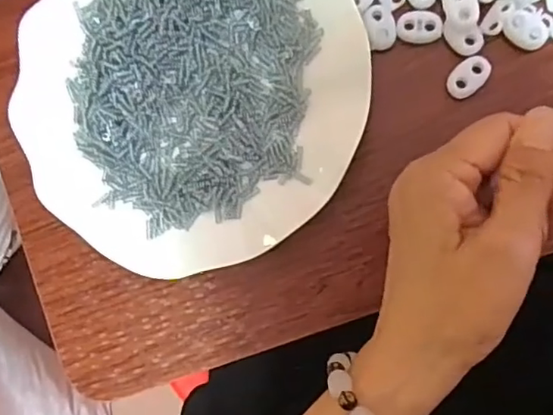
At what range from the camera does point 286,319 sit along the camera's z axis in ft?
1.018

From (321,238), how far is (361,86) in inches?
3.10

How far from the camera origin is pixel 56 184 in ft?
1.033

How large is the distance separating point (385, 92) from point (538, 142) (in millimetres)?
100

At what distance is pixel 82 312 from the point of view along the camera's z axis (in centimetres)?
32.9

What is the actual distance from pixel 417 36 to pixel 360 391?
0.597ft

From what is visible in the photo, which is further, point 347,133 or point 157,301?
point 157,301

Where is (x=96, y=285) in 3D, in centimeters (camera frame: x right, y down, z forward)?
(-10.2, 4.5, 32.8)

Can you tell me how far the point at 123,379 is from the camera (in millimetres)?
322

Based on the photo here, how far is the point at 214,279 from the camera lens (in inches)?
12.54

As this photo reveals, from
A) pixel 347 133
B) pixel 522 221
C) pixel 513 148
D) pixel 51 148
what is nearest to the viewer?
pixel 522 221

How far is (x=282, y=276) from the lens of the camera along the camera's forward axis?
0.309 meters

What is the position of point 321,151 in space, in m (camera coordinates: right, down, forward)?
(0.022, -0.028, 0.295)

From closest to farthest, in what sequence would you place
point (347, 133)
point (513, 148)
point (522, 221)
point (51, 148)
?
point (522, 221)
point (513, 148)
point (347, 133)
point (51, 148)

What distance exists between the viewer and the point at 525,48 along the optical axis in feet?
0.980

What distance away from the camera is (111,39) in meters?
0.319

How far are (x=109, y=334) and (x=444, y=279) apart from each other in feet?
0.642

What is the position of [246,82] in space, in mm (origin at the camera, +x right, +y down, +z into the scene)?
(-16, -65, 314)

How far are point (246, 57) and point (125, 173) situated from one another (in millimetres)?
90

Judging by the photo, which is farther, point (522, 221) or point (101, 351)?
point (101, 351)

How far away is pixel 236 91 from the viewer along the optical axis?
12.35 inches

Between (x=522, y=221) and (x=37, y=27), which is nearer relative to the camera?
(x=522, y=221)

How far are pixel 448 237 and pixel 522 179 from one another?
3.6 centimetres
